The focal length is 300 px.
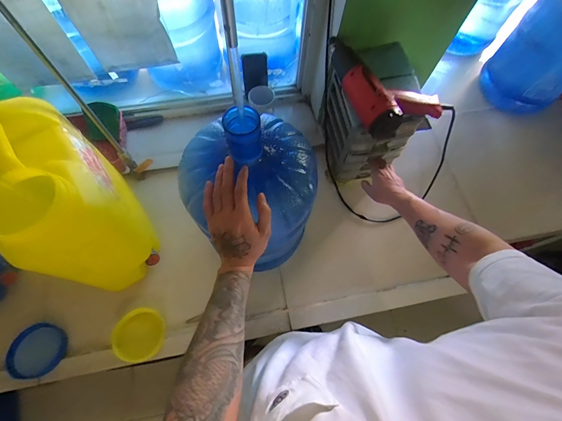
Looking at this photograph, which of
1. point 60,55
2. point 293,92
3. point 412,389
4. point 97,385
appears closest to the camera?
point 412,389

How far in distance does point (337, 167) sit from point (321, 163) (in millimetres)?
57

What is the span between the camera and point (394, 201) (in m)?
0.642

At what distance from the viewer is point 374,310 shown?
0.783m

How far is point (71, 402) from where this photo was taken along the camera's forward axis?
1.245 meters

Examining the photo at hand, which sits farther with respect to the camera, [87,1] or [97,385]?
[97,385]

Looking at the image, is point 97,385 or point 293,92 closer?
point 293,92

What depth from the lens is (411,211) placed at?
1.963 feet

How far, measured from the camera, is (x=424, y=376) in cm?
26.0

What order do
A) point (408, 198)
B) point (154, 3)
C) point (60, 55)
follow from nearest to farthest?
point (408, 198)
point (154, 3)
point (60, 55)

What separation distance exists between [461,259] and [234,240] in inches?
13.84

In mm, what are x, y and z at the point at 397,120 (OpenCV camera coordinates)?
(240, -184, 616)

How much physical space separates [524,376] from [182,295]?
0.951 metres

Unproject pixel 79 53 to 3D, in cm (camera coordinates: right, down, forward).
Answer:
(-51.8, -40.4, 77.0)

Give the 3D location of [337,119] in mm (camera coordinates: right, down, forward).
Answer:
(157, -251, 826)

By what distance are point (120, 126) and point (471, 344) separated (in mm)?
1023

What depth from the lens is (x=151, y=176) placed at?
93.4 cm

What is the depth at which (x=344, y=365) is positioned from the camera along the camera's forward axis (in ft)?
1.075

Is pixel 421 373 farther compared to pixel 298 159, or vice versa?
pixel 298 159

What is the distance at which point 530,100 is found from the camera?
1148 mm

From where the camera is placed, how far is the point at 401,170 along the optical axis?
0.959m

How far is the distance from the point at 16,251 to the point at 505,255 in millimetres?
709

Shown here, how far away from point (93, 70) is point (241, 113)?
667 millimetres
